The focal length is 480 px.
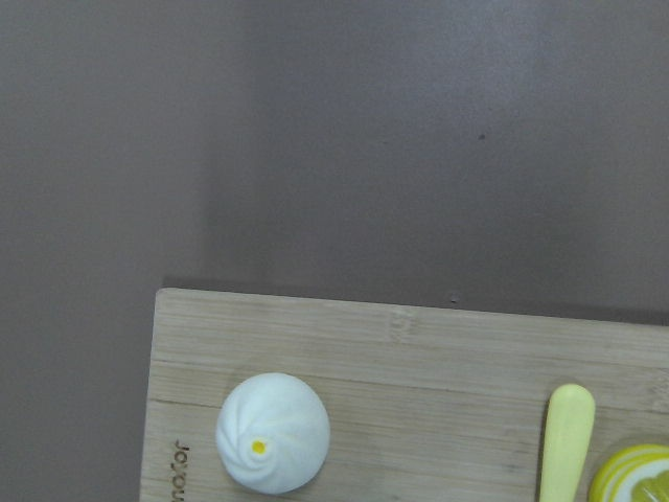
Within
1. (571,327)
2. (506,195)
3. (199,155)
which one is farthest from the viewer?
(199,155)

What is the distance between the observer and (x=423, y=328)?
0.261 metres

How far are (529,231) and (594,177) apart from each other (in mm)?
46

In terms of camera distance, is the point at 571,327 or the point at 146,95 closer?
the point at 571,327

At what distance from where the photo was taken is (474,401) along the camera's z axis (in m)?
0.255

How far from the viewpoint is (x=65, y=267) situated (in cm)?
31.1

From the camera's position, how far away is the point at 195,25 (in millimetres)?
305

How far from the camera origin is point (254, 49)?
29.9 cm

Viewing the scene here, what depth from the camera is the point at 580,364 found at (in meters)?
0.249

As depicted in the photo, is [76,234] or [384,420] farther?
[76,234]

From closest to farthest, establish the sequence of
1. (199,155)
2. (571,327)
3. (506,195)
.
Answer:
1. (571,327)
2. (506,195)
3. (199,155)

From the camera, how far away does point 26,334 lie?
312 millimetres

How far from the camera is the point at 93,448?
0.303 meters

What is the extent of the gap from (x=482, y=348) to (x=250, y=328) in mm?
128

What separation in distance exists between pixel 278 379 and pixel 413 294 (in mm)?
90

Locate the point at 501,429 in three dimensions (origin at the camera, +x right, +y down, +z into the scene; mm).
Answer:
(87, 94, 253)

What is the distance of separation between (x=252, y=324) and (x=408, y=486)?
12.1cm

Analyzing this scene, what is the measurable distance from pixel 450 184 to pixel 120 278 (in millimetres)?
211

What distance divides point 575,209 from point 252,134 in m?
0.193

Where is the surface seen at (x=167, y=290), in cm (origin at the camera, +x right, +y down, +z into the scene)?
(-9.9, 2.4, 28.6)

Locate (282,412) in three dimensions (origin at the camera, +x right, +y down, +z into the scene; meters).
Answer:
(-0.026, 0.081, 0.239)

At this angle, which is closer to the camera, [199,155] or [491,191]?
[491,191]

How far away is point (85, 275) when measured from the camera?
309 millimetres
